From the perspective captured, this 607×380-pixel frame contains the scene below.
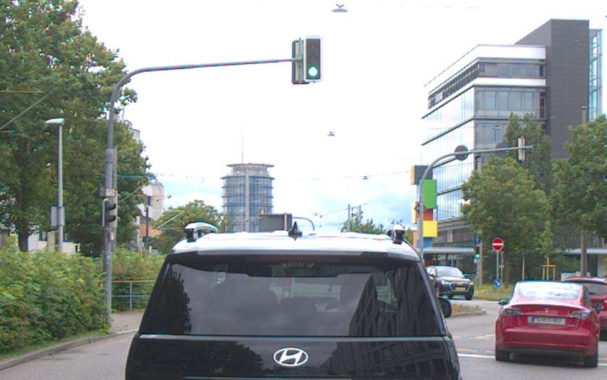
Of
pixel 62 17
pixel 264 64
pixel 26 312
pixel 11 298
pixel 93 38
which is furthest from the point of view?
pixel 93 38

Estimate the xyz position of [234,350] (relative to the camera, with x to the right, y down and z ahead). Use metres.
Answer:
(-0.32, 0.71, 5.41)

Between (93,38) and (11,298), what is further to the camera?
(93,38)

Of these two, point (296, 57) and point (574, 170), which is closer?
point (296, 57)

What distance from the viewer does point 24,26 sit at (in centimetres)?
4226

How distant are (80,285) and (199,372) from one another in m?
18.7

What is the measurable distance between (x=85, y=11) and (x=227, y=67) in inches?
966

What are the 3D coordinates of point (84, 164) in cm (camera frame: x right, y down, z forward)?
(-1078, -120, 5758)

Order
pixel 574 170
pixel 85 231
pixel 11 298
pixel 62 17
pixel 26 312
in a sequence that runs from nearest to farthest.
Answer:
pixel 11 298
pixel 26 312
pixel 62 17
pixel 574 170
pixel 85 231

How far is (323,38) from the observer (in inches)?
1038

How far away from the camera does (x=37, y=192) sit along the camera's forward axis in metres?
49.1

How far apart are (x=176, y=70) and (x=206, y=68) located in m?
0.71

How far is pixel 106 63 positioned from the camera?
55.8 m

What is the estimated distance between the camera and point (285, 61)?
26.8 metres

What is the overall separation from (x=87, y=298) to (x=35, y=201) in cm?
2655

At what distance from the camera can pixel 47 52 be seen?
47.7m

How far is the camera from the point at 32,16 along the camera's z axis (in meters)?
47.3

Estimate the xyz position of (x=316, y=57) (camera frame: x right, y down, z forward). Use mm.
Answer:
(309, -2834, 26446)

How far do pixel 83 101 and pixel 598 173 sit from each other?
98.4 ft

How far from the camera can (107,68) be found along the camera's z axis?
55679mm

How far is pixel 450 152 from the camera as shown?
1831 inches

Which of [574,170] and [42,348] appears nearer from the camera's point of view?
[42,348]

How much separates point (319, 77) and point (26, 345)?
376 inches
